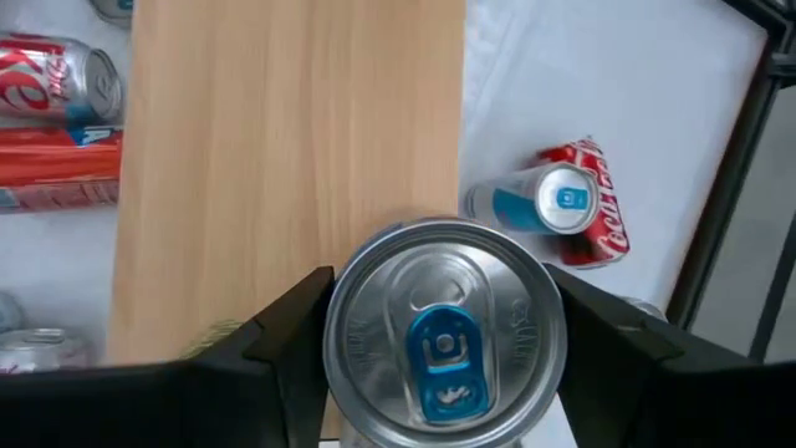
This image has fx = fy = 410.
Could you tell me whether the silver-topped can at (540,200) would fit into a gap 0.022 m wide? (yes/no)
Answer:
no
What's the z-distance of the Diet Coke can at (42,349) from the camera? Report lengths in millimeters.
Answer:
292 mm, roughly.
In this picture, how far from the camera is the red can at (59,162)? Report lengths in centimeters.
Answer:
Around 28.9 cm.
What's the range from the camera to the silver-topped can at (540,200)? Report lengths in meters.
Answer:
0.286 m.
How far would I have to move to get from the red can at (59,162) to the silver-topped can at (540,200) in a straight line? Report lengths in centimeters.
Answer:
That's roughly 34.7 cm.
